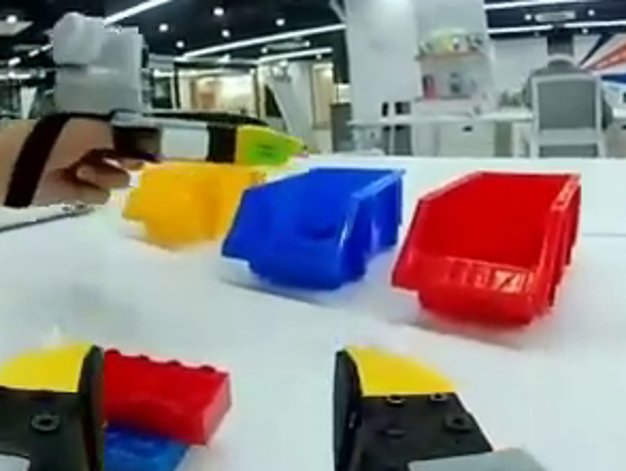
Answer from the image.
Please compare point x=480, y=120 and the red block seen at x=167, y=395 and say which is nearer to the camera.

The red block seen at x=167, y=395

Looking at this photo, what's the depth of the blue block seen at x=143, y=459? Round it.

6 in

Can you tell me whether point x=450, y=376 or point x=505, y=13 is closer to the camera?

Point x=450, y=376

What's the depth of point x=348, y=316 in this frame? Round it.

13 in

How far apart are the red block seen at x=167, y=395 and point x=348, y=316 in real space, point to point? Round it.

7 in

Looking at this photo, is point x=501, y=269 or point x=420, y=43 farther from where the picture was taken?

Point x=420, y=43

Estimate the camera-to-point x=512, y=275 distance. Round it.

11 in

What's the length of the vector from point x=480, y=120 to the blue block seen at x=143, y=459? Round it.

126 in

